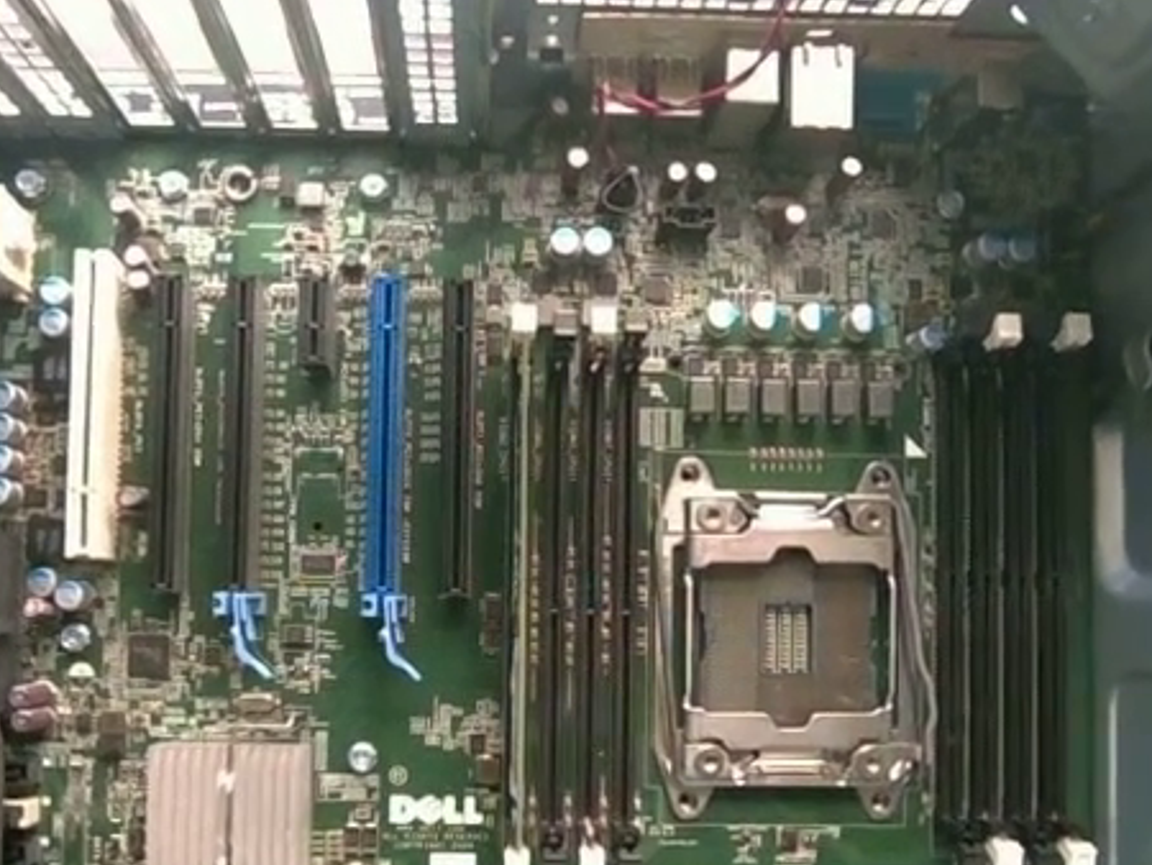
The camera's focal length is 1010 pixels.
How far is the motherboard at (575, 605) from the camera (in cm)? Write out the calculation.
Physical span ≈ 30.2 cm
Endpoints: (28, 614), (1083, 597)
Apparent span = √((1083 - 28)² + (614 - 597)²) = 1055 px
Distance from the camera = focal length × physical span / apparent span = 1010 × 30.2 / 1055 = 28.9 cm
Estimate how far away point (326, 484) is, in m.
0.291
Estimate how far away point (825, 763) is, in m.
0.286
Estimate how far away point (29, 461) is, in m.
0.289
